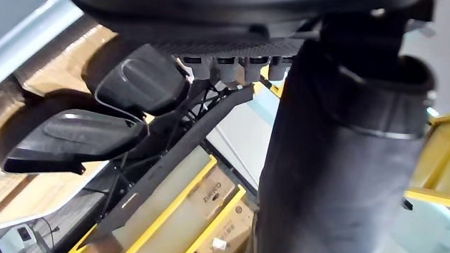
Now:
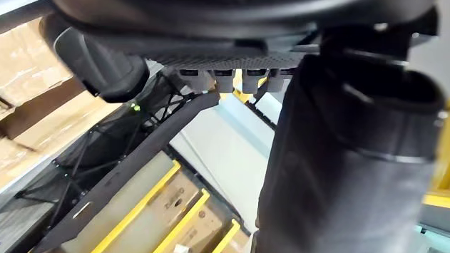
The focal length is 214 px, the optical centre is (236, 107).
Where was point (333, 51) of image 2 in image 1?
on the gripper
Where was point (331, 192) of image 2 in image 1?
on the gripper
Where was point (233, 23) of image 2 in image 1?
moved
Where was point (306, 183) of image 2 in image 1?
on the gripper
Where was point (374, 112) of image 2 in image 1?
on the gripper
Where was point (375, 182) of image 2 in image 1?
moved
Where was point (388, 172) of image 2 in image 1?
moved
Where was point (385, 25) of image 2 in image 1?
moved
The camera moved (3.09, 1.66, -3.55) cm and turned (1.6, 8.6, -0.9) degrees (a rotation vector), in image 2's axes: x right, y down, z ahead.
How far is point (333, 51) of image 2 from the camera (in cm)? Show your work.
In image 1: it moves with the camera, so can't triangulate
Depth ≈ 5.6 cm
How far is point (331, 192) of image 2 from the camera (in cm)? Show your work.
In image 1: it moves with the camera, so can't triangulate
Depth ≈ 5.9 cm
